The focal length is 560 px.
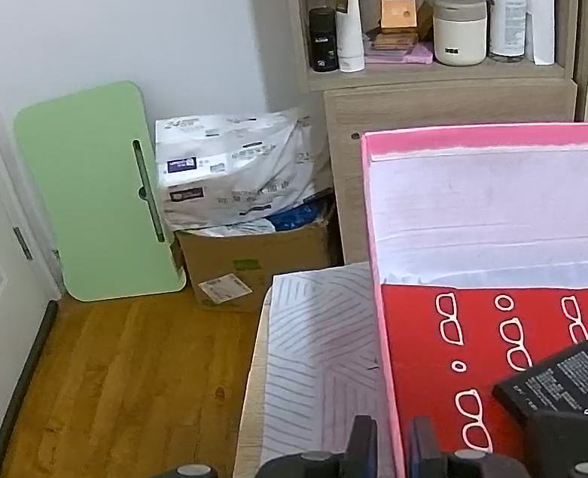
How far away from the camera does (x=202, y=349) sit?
4.391 ft

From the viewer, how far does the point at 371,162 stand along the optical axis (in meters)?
0.259

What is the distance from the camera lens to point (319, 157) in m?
1.197

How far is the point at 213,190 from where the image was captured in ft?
3.830

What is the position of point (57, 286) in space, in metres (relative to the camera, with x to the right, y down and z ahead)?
(-0.715, 0.125, 1.579)

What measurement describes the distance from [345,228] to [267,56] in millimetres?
465

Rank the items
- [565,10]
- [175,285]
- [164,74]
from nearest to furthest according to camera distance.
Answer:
[565,10]
[164,74]
[175,285]

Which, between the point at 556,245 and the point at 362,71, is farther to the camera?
the point at 362,71

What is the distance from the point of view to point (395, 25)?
100.2 centimetres

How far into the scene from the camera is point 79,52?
1.273m

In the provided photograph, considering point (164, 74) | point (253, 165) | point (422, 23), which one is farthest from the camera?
point (164, 74)

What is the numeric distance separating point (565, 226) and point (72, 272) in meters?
1.487

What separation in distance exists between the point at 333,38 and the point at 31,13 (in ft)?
2.593

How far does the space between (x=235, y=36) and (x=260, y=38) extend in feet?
0.197

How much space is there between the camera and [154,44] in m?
1.261

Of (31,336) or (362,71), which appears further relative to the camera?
(31,336)

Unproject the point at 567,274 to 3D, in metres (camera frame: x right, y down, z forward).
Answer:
(0.150, 0.018, 0.284)

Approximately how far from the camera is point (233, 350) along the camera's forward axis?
131.7 cm

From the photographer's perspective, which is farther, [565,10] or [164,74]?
[164,74]

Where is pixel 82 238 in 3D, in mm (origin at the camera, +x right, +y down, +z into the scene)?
(-585, -13, 1473)

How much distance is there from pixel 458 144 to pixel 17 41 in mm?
1350

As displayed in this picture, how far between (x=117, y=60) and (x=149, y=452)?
2.977ft

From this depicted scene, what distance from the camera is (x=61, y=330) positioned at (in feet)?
4.901
